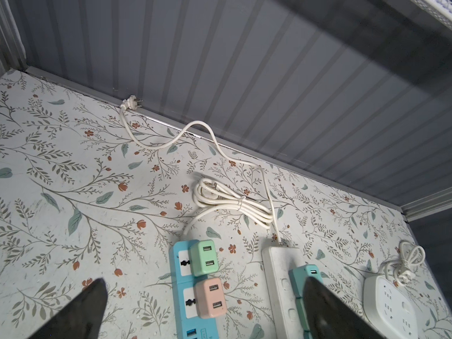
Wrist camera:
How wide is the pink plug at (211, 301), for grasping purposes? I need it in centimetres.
Around 3.9 centimetres.
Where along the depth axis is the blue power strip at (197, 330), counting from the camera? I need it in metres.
Around 0.266 metres.
